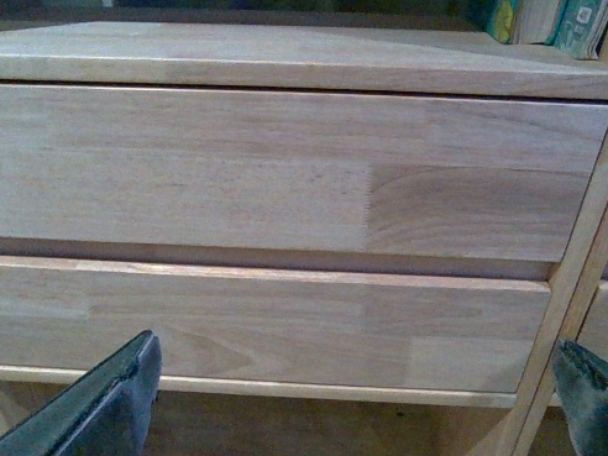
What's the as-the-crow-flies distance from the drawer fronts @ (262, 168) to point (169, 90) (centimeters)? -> Around 8.7 cm.
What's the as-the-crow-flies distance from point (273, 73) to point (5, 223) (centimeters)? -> Around 27.4 cm.
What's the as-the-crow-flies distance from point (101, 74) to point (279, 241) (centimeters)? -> Around 18.5 cm.
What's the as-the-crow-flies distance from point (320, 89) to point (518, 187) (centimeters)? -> Around 17.0 cm.
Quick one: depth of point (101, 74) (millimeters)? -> Around 360 mm.
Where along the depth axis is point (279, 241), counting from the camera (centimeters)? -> Around 42.1 cm.
